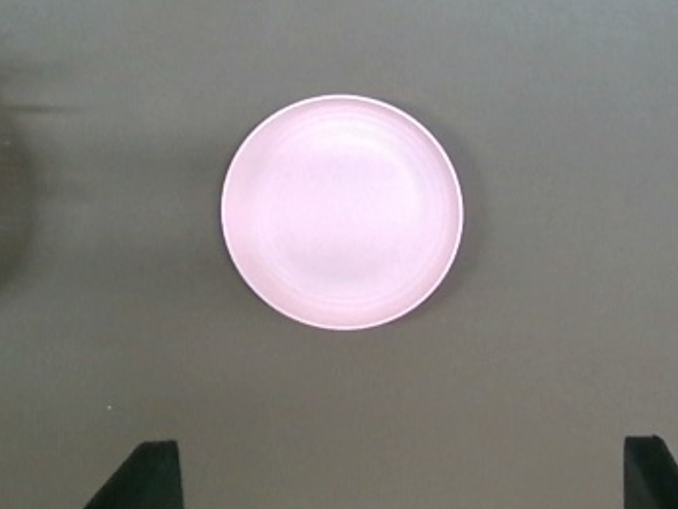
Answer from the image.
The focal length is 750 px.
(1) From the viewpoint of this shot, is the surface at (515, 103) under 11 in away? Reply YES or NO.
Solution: NO
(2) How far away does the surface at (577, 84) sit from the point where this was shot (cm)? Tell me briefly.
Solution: In camera coordinates, the surface at (577, 84) has a depth of 59.7 cm.
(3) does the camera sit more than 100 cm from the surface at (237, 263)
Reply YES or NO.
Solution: NO
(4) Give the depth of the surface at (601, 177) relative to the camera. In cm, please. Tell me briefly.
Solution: The surface at (601, 177) has a depth from the camera of 61.6 cm.
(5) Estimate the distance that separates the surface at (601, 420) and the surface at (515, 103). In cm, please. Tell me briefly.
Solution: As the crow flies, the surface at (601, 420) to the surface at (515, 103) is 29.9 cm.
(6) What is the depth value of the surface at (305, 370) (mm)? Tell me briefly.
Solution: Looking through the camera, the surface at (305, 370) is about 691 mm away.
